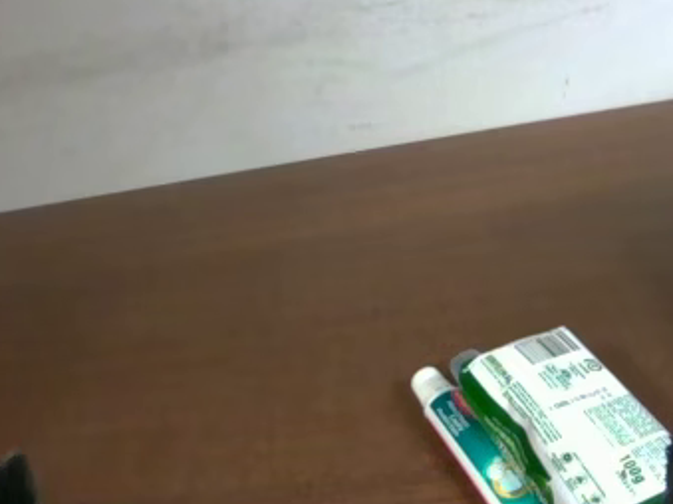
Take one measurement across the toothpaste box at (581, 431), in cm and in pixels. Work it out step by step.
Physical size: about 5.3 cm
Edges: (522, 473), (631, 397)
Size in pixels = sqrt((631 - 522)^2 + (473 - 397)^2) = 133 px
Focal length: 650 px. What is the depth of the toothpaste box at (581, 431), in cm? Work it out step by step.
Distance = focal length * physical size / size in pixels = 650 * 5.3 / 133 = 25.9 cm
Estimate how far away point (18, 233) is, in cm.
61.8
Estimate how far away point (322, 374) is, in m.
0.368
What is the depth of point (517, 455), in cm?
25.7
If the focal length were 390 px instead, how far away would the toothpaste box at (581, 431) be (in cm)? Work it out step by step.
Distance = focal length * physical size / size in pixels = 390 * 5.3 / 133 = 15.5 cm
